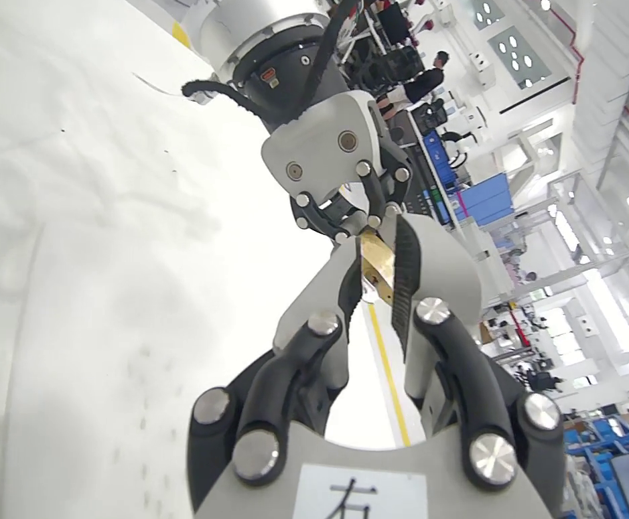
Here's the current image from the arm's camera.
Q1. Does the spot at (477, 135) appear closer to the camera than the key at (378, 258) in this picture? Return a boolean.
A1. False

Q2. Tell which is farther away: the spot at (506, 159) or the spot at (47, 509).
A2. spot at (506, 159)

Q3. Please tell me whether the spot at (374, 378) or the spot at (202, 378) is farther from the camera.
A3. spot at (374, 378)

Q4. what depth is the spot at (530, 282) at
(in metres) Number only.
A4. 2.811

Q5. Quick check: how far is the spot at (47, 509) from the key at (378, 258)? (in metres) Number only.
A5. 0.232

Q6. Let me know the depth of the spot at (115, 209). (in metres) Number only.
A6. 0.292

